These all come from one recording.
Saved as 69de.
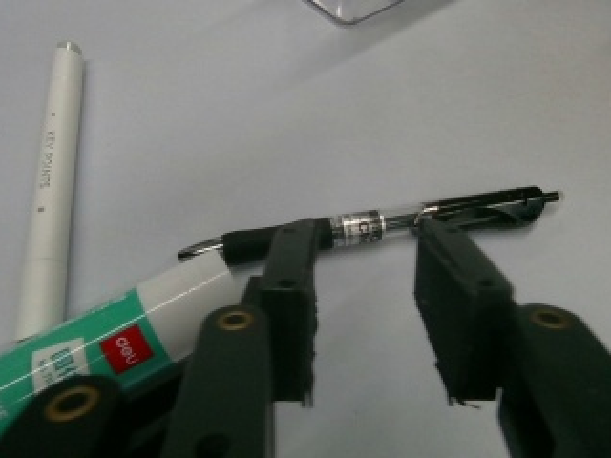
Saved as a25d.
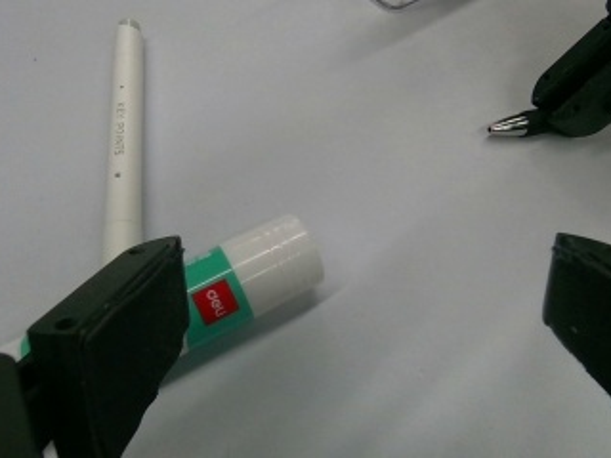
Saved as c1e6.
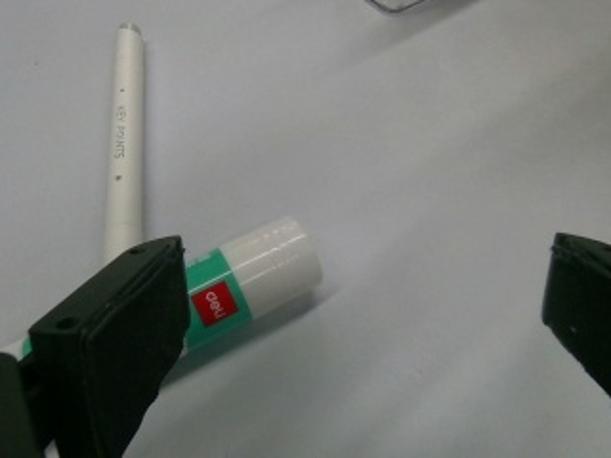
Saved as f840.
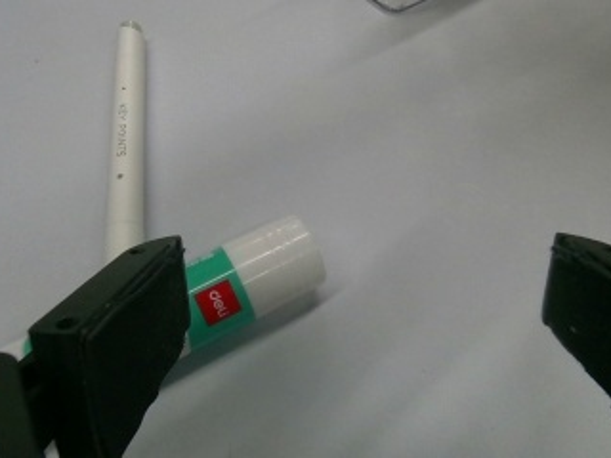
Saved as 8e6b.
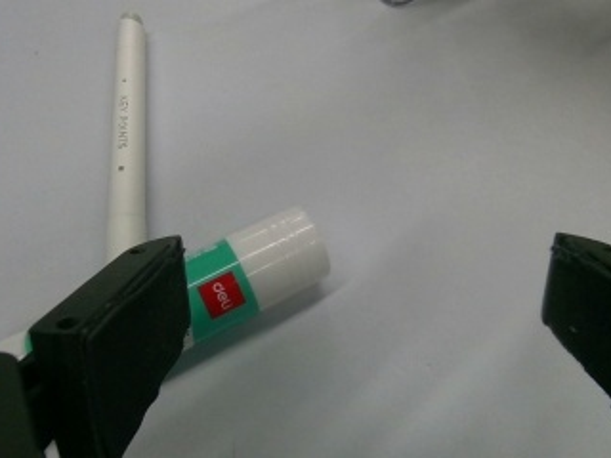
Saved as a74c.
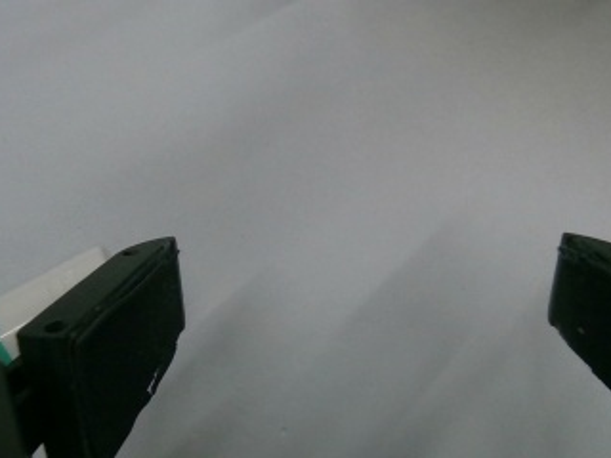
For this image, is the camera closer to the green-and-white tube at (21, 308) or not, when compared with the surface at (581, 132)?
yes
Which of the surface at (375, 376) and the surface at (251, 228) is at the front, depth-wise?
the surface at (375, 376)
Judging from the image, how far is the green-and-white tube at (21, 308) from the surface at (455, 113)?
15.0 cm
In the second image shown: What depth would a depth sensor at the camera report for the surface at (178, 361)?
13.3 cm
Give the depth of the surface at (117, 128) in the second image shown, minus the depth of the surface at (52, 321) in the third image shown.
10.4 cm
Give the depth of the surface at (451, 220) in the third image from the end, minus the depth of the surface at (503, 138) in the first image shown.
-2.6 cm
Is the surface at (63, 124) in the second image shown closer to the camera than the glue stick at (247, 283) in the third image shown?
no
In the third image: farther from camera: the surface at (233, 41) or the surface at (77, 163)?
the surface at (233, 41)
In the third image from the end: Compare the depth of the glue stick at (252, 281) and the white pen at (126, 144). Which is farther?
the white pen
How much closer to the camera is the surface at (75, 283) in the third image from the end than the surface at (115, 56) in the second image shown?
4.8 cm
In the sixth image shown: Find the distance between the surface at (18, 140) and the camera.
14.9 cm
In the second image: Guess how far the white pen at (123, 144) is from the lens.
16.4 cm
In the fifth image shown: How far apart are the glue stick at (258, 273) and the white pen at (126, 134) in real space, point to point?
8.5 cm
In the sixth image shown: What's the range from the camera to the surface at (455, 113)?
15.8 cm
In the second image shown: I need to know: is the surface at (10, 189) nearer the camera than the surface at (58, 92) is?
yes
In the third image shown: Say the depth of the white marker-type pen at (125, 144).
16.6 cm
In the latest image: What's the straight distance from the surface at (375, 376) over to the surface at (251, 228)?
5.9 cm
